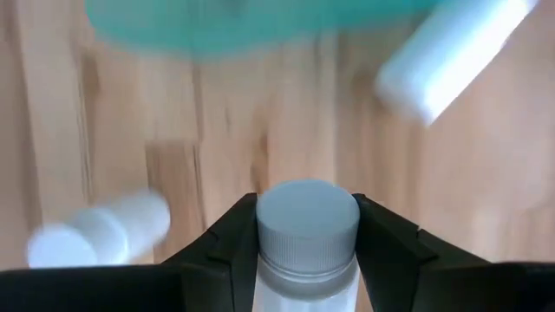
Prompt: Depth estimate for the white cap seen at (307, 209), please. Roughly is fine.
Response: 9 cm.

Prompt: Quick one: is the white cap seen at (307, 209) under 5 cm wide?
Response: Yes.

